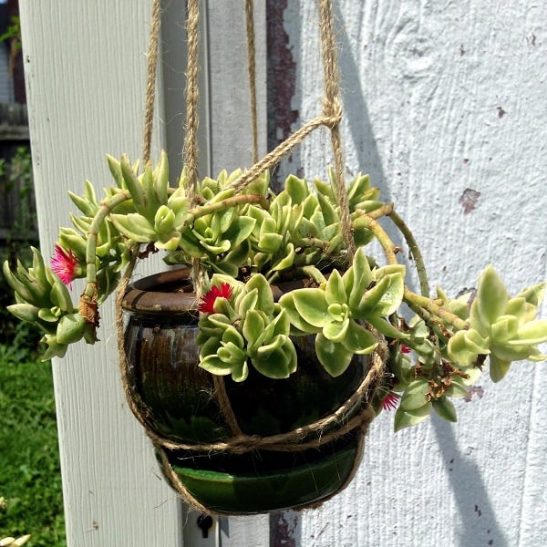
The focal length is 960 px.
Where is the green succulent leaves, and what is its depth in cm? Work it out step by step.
Pixel: (345, 311)
Opposite edges: (295, 334), (403, 266)
Apparent size = sqrt((403 - 295)**2 + (334 - 266)**2) = 128 px
Actual size ~ 7.0 cm
Distance from the camera = focal length * actual size / apparent size = 960 * 7.0 / 128 = 52.5 cm
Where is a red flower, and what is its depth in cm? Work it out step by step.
Pixel: (64, 264)
Opposite edges: (56, 243), (70, 288)
Apparent size = sqrt((70 - 56)**2 + (288 - 243)**2) = 47 px
Actual size ~ 2.9 cm
Distance from the camera = focal length * actual size / apparent size = 960 * 2.9 / 47 = 59.2 cm
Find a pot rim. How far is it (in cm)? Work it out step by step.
Pixel: (181, 296)
Opposite edges: (123, 296), (309, 283)
Apparent size = sqrt((309 - 123)**2 + (296 - 283)**2) = 186 px
Actual size ~ 11.1 cm
Distance from the camera = focal length * actual size / apparent size = 960 * 11.1 / 186 = 57.3 cm
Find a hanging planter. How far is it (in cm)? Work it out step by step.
Pixel: (246, 415)
Opposite edges: (124, 338), (350, 477)
Apparent size = sqrt((350 - 124)**2 + (477 - 338)**2) = 265 px
Actual size ~ 15.8 cm
Distance from the camera = focal length * actual size / apparent size = 960 * 15.8 / 265 = 57.2 cm
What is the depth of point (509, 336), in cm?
51.6
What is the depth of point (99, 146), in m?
0.78
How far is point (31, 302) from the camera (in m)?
0.57
